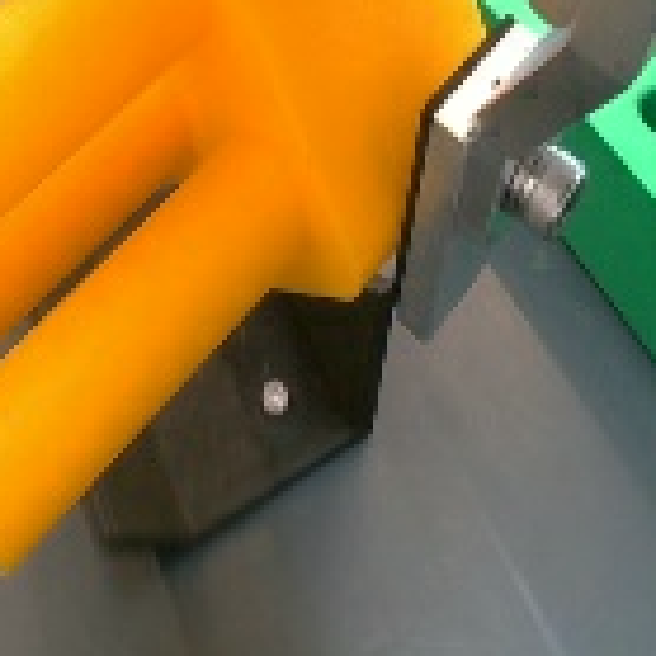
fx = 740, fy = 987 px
Estimate depth: pixel (266, 653). Measure in centimeters. Leave out the unit.
25.5

please estimate depth for pixel (120, 120)
Measure in centimeters. Leave out the unit.
13.2

How far back from the lens is pixel (238, 261) (centimeters)? Leave out the unit.
12.7

Checking: how far is pixel (261, 172) from my camera right now (centimeters)? Leave out the unit.
12.8

I'm wondering how far pixel (266, 653) is from pixel (328, 332). Measure in centimeters. Leave out the unit.
8.9

depth from camera for pixel (530, 403)
Measure in centimeters. Leave out the unit.
30.2

